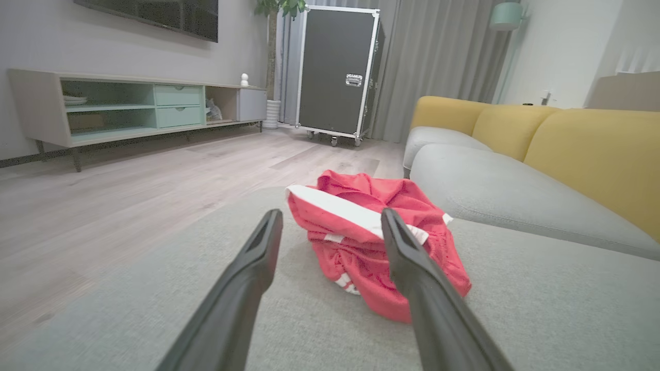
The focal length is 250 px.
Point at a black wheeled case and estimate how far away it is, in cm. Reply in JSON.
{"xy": [337, 72], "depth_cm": 246.8}
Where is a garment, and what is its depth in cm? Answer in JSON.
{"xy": [361, 232], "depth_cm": 23.1}
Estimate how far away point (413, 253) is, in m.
0.08
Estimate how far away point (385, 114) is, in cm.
351.7
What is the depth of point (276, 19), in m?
2.89
